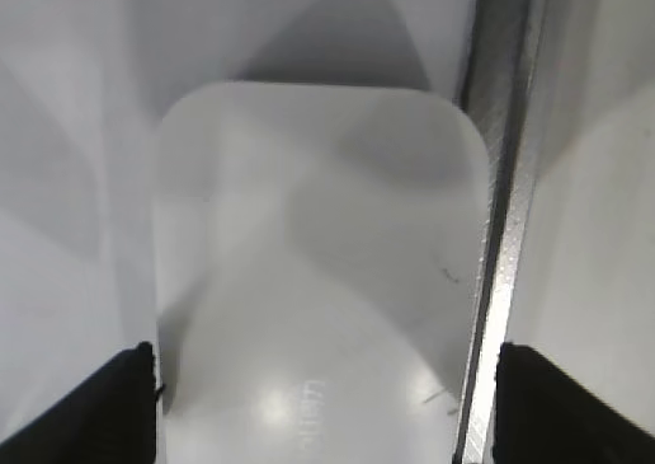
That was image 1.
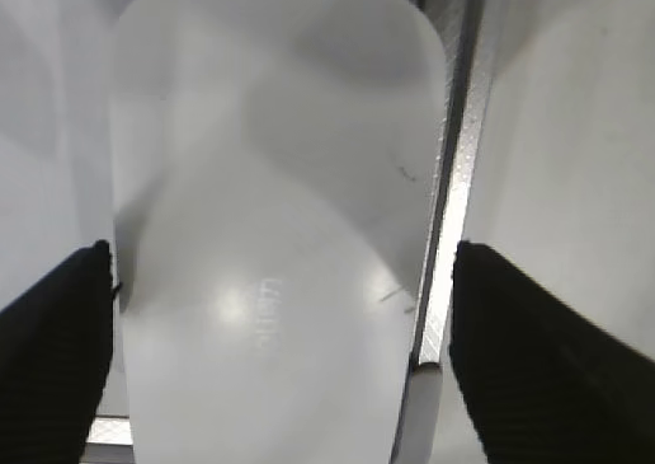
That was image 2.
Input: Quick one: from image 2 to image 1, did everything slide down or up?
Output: Down.
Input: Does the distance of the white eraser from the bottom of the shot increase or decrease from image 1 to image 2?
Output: Increase.
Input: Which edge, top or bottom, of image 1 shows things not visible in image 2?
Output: Top.
